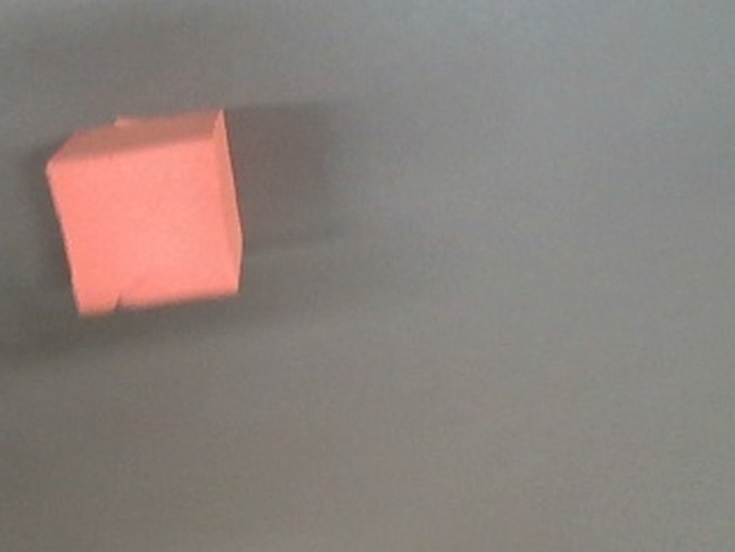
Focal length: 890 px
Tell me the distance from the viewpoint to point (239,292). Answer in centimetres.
40 cm
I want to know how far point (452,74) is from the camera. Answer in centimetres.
37 cm
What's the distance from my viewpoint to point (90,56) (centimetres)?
35 cm
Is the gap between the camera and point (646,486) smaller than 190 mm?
nope
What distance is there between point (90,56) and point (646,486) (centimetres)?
33 cm
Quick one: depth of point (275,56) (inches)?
14 in
